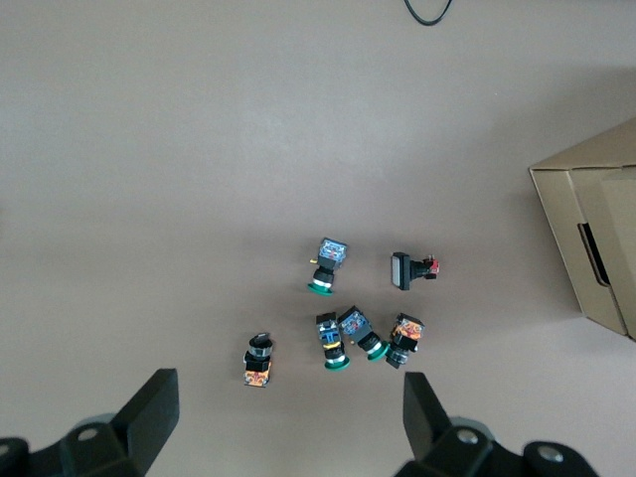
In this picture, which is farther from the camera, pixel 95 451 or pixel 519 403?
pixel 519 403

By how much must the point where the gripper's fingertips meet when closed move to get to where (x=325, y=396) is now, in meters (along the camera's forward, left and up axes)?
(0.435, -0.019, -0.184)

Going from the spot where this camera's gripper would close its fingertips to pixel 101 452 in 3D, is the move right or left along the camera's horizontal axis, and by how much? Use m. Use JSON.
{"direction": "left", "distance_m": 0.046}

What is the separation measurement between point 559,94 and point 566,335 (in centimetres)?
35.5

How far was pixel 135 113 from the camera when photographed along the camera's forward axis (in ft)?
1.75

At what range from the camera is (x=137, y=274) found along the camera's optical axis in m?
0.57

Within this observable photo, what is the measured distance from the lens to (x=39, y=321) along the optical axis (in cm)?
58.0

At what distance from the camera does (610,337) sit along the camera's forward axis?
583 millimetres

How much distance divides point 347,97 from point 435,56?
0.435 ft

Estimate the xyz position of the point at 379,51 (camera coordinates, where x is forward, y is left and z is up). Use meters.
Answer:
(0.522, -0.080, 0.258)

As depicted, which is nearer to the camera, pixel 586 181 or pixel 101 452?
pixel 101 452

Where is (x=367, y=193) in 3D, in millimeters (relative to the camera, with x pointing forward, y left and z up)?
(551, -67, 67)

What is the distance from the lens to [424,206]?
0.55 meters

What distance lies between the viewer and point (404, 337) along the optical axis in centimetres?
55.3

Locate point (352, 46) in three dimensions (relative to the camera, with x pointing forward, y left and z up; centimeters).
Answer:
(52.1, -4.3, 26.4)

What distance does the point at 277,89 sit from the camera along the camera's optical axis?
529mm

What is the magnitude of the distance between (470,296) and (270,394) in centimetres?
34.1

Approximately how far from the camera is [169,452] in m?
0.61

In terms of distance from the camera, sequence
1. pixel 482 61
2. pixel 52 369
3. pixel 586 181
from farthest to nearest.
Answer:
pixel 52 369 → pixel 482 61 → pixel 586 181

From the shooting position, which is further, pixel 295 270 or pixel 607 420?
pixel 607 420

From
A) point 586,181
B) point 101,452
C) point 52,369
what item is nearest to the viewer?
point 101,452

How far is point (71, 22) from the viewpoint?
51.5cm

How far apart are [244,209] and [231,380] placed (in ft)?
0.88

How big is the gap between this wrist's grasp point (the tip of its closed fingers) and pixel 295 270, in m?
0.41

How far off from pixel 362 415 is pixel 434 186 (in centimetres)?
37.2

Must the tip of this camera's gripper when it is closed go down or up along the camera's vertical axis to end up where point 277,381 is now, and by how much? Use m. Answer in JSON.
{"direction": "down", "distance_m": 0.159}

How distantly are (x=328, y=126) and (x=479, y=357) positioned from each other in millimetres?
415
